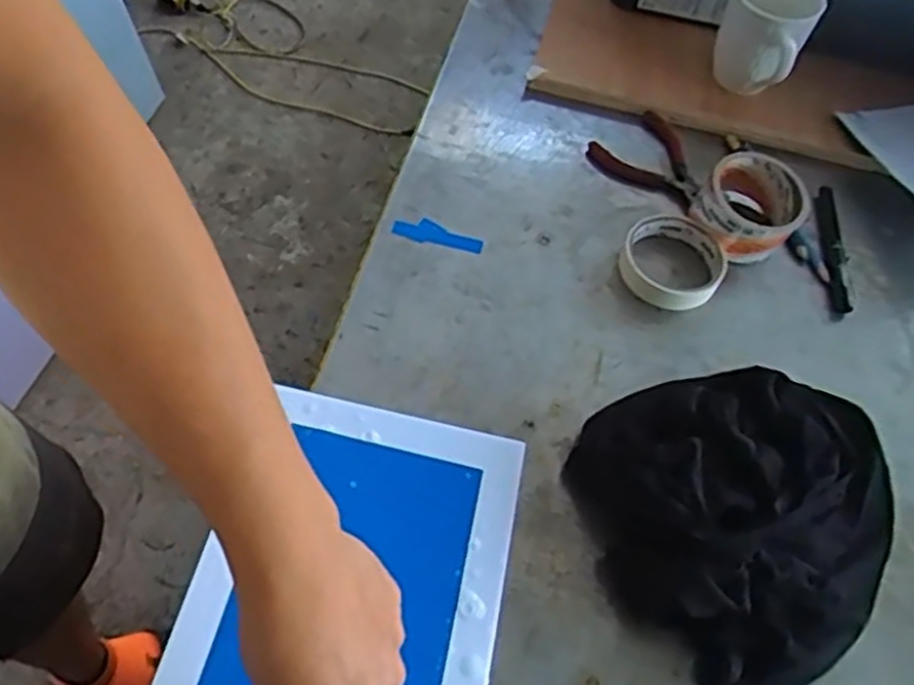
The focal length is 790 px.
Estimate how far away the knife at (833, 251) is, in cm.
70.8
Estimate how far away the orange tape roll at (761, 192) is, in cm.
70.1
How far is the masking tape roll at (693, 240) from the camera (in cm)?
68.4
